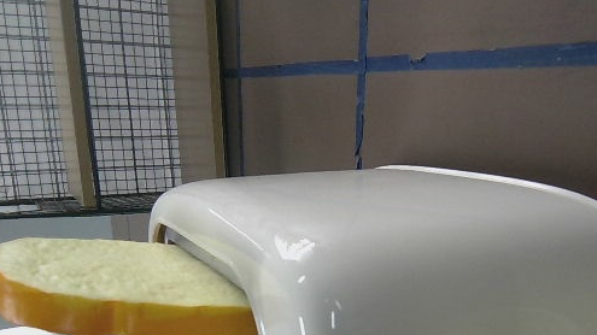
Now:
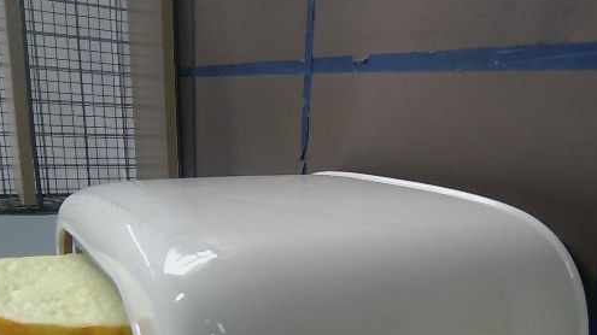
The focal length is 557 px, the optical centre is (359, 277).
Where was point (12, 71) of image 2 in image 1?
[69, 79]
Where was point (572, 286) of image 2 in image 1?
out of view
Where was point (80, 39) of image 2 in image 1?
[124, 45]
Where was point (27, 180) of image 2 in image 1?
[85, 182]
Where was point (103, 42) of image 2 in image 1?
[146, 47]
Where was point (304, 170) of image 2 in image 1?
[359, 165]
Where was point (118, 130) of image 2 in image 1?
[163, 132]
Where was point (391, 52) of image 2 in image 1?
[449, 50]
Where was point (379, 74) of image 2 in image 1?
[437, 71]
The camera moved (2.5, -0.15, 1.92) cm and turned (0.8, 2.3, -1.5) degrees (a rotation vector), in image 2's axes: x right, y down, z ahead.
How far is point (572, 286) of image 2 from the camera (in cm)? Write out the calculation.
Match in image 1: out of view, so can't triangulate
Estimated depth ~ 20.6 cm
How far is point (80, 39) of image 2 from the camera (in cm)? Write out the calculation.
Match in image 1: (124, 45)
Lens distortion: small
Corrected for the turn = (124, 45) rotated by (-0.8, -2.3, 1.5) degrees = (105, 44)
Disparity in x = 105 - 80 = 25 px
Pixels from centre = 105 - 359 = -254 px
Depth = (focal length * move right - pixels from centre * move ahead) / disparity = (557 * 2.5 - (-254) * 1.92) / 25 = (1392.5 - (-487.68)) / 25 = 1880.18 / 25 = 75.2 cm
